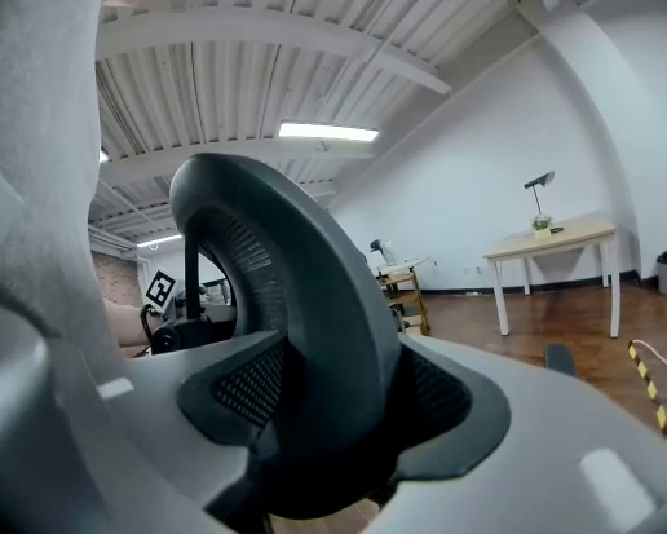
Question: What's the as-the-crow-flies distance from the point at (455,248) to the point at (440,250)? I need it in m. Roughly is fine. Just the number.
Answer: 0.3

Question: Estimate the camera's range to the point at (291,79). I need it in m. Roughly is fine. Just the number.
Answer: 1.4

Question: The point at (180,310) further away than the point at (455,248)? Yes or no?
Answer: no

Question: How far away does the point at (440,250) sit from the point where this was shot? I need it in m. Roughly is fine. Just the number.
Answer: 2.7

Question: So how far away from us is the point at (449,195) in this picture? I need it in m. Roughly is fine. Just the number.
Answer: 2.3

